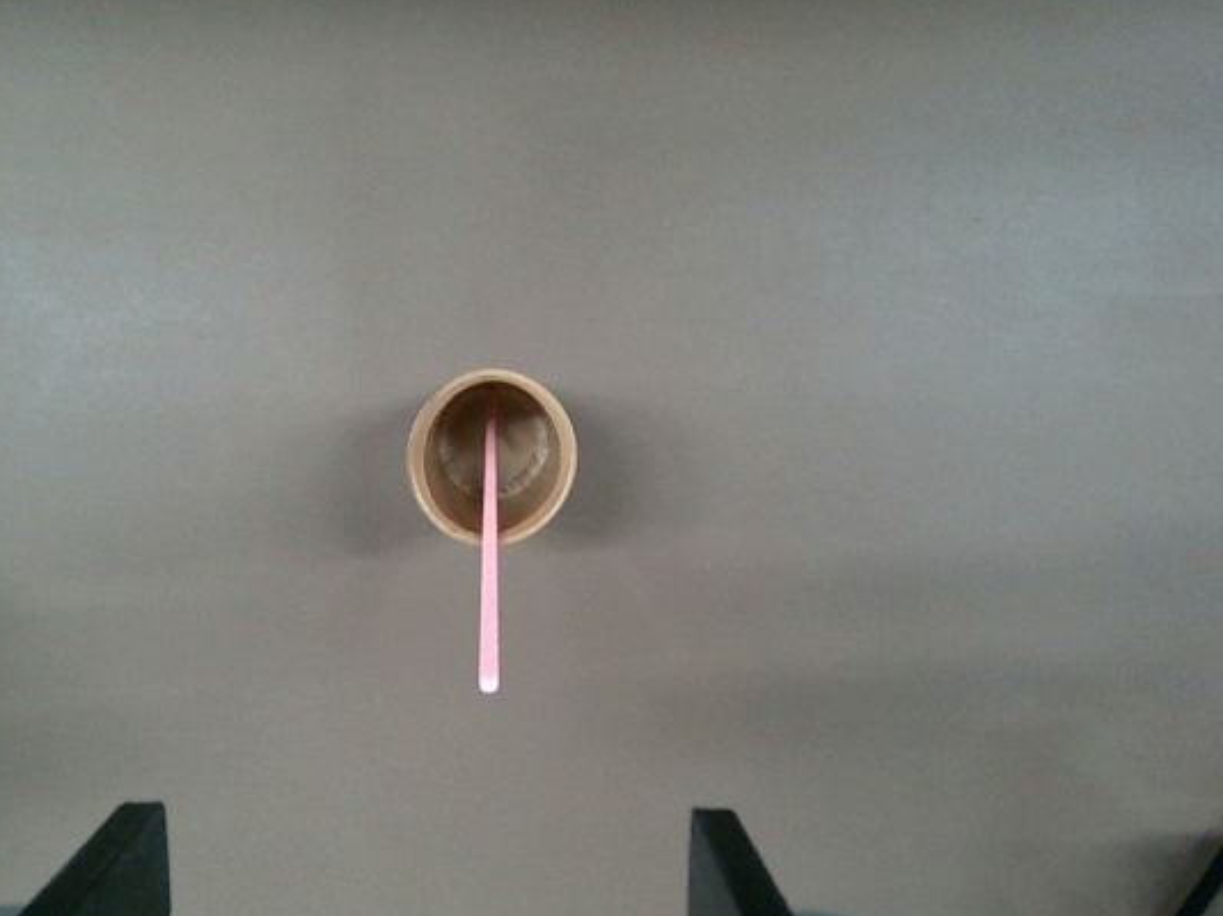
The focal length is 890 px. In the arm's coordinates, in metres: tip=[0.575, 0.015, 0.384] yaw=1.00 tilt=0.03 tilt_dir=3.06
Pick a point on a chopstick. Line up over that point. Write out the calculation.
Chopstick: pixel (491, 594)
Spot straight below the gripper: (481, 547)
Gap right in the picture ≈ 0.007 m
Gap up in the picture ≈ 0.000 m
Picture right, in the arm's axes = (cos(yaw), sin(yaw)) = (cos(1.00), sin(1.00)) = (0.540, 0.841)
Picture up, in the arm's axes = (-sin(yaw), cos(yaw)) = (-0.841, 0.540)
Move = gap right × picture right + gap up × picture up = 0.007 × (0.540, 0.841) + 0.000 × (-0.841, 0.540) = (0.004, 0.006) m
New position = tip + move = (0.575, 0.015) + (0.004, 0.006) = (0.579, 0.021) m
Distance to move = √(0.004² + 0.006²) = 0.007 m
Lined up before moving (within 0.02 m)? 0.007 < 0.02, so yes
